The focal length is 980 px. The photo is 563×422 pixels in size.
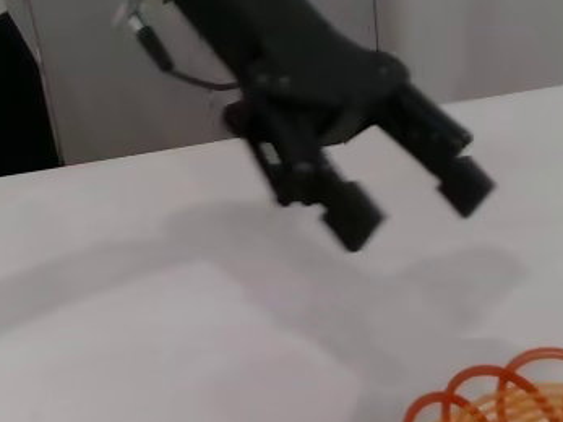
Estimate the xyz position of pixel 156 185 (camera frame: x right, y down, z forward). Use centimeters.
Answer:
(-9.0, -1.8, 70.5)

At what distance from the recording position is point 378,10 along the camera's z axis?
79.29 inches

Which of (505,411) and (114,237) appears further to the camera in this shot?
(114,237)

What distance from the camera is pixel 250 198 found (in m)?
0.671

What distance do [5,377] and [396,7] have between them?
153.4 centimetres

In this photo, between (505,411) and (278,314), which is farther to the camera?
(278,314)

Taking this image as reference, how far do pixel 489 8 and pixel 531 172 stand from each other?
0.868 metres

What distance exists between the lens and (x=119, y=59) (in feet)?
6.616

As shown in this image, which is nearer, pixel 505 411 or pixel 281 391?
pixel 505 411

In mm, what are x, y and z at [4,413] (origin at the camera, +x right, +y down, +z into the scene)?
(-131, 95, 471)

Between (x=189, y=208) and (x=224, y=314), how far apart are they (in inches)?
5.68

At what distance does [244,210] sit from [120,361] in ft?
0.589

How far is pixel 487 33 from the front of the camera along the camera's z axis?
150.8cm

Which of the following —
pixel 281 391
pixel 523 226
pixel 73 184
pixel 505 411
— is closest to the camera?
pixel 505 411

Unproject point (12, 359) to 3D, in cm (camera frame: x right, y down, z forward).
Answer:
(-13.9, 7.6, 51.2)

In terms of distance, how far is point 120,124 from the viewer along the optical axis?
82.01 inches

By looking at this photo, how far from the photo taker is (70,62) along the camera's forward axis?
2008 mm

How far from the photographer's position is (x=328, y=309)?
532 millimetres

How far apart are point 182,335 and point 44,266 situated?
12.9cm

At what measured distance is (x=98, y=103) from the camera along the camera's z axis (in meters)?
2.056

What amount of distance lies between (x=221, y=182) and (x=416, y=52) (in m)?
1.216

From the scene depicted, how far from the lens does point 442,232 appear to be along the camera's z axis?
60.3cm

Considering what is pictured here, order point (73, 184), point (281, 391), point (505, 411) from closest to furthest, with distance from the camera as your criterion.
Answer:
point (505, 411)
point (281, 391)
point (73, 184)
